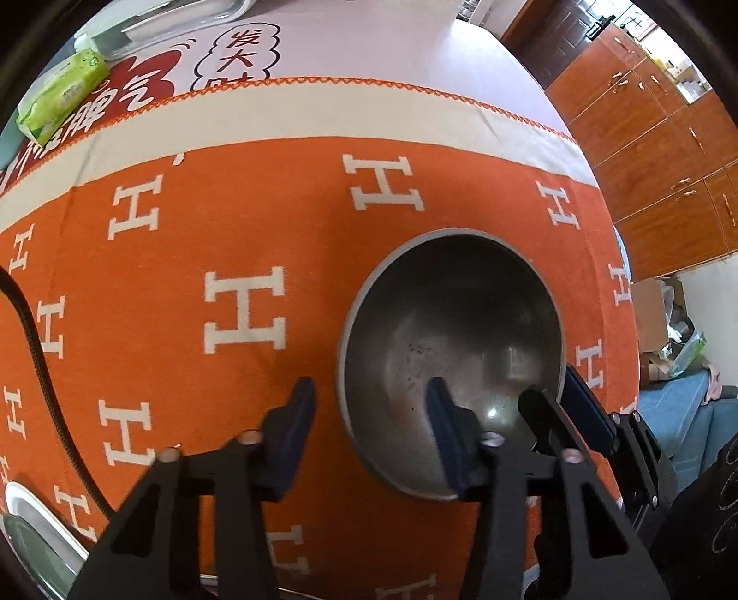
Depth-wise, the spot at (548, 219) exceeds the spot at (381, 243) by 3.6 cm.
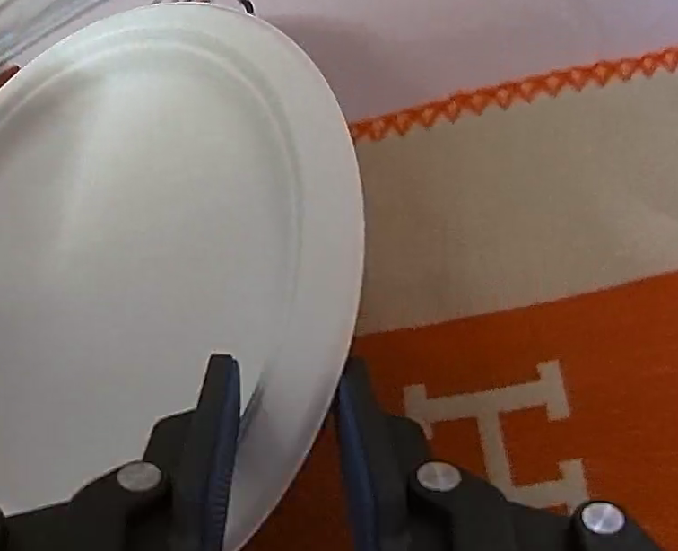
Depth-wise, the spot at (162, 308) exceeds the spot at (291, 438) by 4.3 cm.
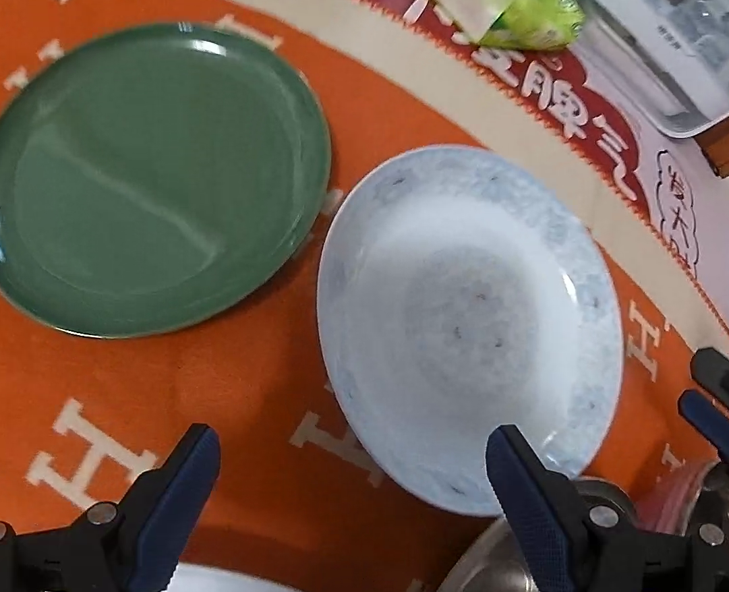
Depth-wise, the spot at (655, 338) exceeds the spot at (288, 160) by 8.4 cm.
